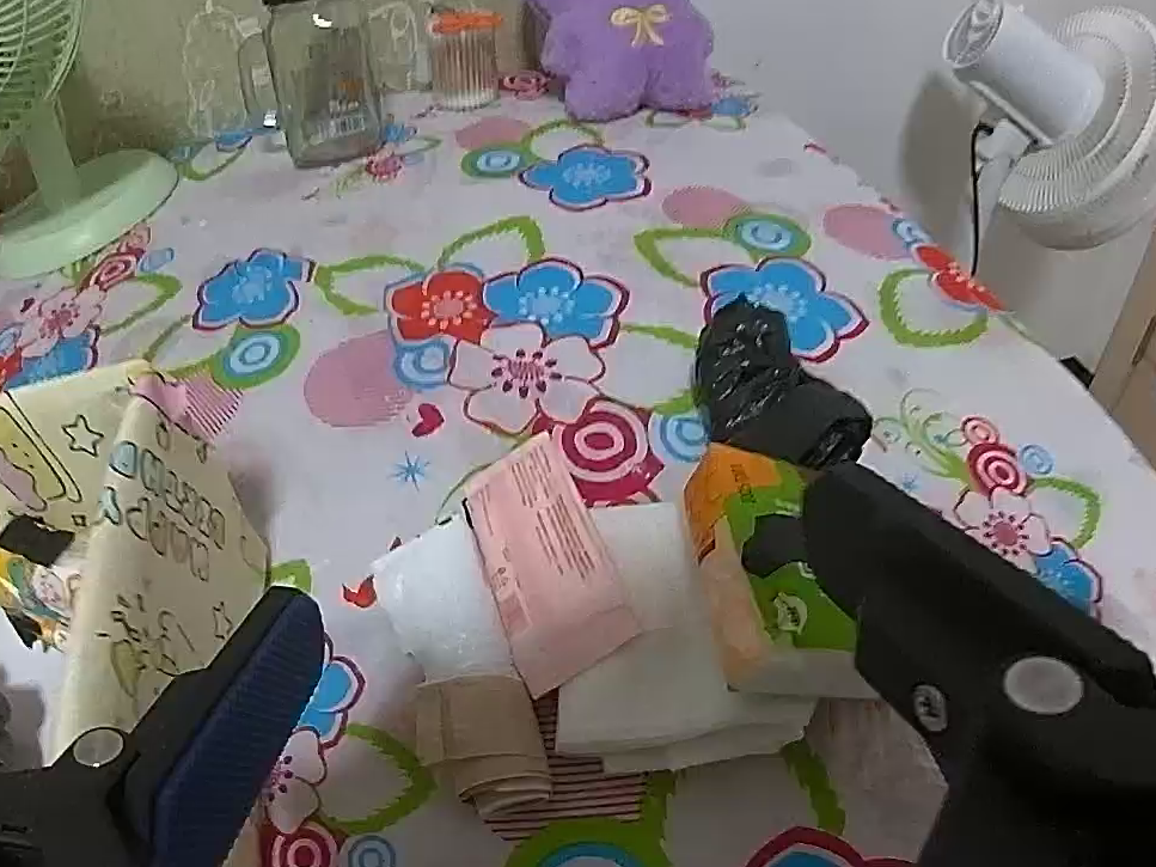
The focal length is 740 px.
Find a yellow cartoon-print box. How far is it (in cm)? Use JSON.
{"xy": [1, 463], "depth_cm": 17.7}
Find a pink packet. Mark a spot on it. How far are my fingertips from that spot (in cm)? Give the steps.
Where the fingertips would meet: at (602, 581), depth ~ 13.1 cm
Pink packet: at (552, 577), depth ~ 21.7 cm
Forward = object depth - fingertip depth = 21.7 - 13.1 = 8.6 cm
Right of the fingertips ~ -1.5 cm
Down from the fingertips ~ 2.2 cm
Distance = sqrt(forward**2 + right**2 + down**2) = sqrt(8.6**2 + (-1.5)**2 + 2.2**2) = 9.0 cm
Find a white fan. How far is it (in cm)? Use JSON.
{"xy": [1098, 107], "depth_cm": 56.8}
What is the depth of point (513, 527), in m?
0.236
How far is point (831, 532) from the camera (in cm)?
8.4
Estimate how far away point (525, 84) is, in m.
0.596
